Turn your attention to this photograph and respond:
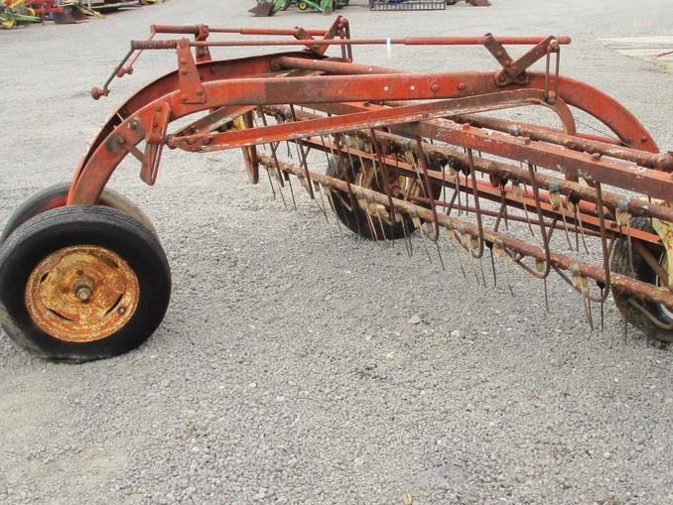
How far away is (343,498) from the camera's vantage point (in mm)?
2488

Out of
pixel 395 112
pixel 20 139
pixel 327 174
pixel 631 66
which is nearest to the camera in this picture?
pixel 395 112

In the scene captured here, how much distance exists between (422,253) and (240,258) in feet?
3.52

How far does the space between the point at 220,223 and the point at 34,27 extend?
1949 centimetres

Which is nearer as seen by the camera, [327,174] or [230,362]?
[230,362]

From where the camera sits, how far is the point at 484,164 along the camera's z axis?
3175 mm

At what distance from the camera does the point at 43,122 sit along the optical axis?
8.24 metres

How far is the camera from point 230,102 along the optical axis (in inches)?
123

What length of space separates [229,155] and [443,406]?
4.48 metres

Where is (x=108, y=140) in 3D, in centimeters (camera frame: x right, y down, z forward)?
(-96, -47, 316)

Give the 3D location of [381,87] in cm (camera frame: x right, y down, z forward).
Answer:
(19, -69, 309)

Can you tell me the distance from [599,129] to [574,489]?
18.7 ft

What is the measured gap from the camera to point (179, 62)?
9.98ft

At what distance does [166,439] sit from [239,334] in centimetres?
82

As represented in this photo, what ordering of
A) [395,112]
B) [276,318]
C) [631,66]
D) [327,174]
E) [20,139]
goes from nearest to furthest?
1. [395,112]
2. [276,318]
3. [327,174]
4. [20,139]
5. [631,66]

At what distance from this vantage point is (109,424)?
9.60ft

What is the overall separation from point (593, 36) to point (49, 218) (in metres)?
15.4

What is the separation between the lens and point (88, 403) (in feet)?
10.0

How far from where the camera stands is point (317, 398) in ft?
9.98

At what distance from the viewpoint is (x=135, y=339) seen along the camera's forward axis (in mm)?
3350

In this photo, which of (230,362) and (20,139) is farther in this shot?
(20,139)

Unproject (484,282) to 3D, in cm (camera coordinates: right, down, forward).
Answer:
(79, 16, 399)

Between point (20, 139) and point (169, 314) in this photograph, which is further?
point (20, 139)
